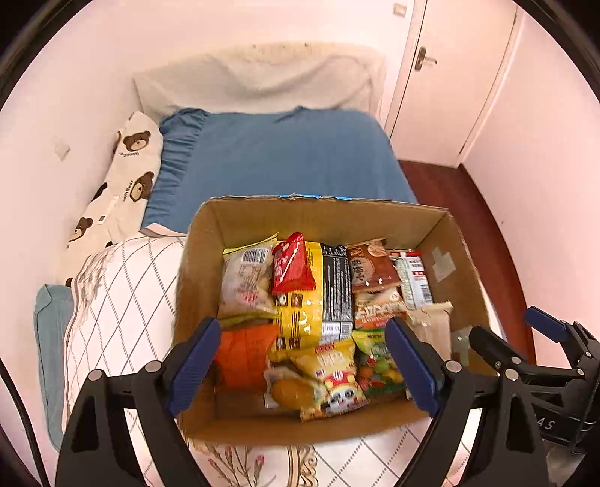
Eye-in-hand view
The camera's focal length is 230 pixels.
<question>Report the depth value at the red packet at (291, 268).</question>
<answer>24.0 cm</answer>
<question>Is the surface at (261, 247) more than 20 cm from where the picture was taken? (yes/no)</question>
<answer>Yes</answer>
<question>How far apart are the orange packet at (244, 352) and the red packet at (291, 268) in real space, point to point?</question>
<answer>9.8 cm</answer>
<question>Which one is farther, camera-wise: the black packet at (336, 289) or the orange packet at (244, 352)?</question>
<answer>The black packet</answer>
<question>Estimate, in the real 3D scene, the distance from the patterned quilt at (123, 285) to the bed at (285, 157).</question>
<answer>81.5 cm</answer>
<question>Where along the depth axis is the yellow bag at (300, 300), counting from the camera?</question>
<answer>25.5 cm</answer>
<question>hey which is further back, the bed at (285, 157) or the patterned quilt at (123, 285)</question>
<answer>The bed</answer>
